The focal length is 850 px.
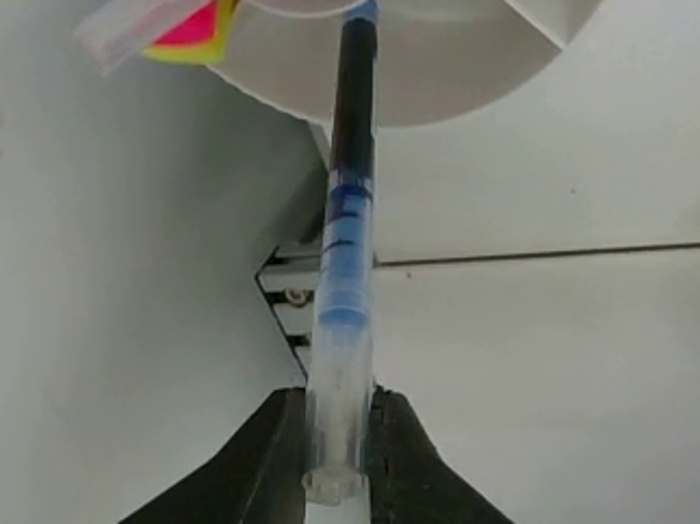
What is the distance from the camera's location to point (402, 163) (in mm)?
363

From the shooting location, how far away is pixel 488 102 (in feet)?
0.734

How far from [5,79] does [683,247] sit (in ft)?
0.918

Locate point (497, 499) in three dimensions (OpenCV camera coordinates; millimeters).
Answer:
(84, 135, 475)

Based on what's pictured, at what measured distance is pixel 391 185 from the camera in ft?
1.222

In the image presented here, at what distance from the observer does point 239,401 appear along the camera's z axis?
1.498 ft

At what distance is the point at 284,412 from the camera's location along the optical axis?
0.131m

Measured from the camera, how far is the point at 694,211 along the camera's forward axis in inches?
12.67

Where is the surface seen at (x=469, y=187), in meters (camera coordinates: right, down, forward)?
(0.050, -0.031, 0.356)

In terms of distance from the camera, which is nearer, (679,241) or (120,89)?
(679,241)

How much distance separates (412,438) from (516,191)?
246mm

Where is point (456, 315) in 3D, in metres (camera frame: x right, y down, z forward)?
(0.050, 0.025, 0.400)

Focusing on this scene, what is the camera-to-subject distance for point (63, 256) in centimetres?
36.9

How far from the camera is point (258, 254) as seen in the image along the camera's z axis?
473 millimetres

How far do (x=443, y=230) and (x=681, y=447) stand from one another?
15.5cm

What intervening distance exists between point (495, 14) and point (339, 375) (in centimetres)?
13.3

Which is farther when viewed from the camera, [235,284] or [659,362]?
[235,284]

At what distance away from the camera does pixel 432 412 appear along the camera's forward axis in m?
0.449

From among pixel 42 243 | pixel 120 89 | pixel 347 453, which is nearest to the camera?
pixel 347 453

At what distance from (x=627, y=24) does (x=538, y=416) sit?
0.676 ft

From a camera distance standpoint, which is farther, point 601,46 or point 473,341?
point 473,341

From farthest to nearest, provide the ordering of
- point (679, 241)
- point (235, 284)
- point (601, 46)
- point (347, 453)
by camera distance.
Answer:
point (235, 284)
point (679, 241)
point (601, 46)
point (347, 453)
